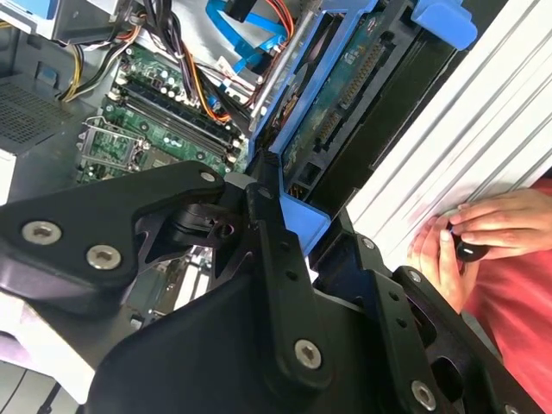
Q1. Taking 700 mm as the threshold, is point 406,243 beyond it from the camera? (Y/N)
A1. N

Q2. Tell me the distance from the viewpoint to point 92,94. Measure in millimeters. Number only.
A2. 402

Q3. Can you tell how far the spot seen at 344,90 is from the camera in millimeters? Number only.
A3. 117

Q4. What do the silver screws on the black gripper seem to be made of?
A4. They seem to be made of metal.

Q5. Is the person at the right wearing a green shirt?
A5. No, the clothing is red.

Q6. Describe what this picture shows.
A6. A black robotic gripper reaches over an opened computer case with wires and circuit boards inside, while a person's hands hold a small black object at the right.

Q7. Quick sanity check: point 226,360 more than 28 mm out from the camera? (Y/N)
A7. Y

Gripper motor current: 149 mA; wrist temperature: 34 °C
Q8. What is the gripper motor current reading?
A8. 149 mA

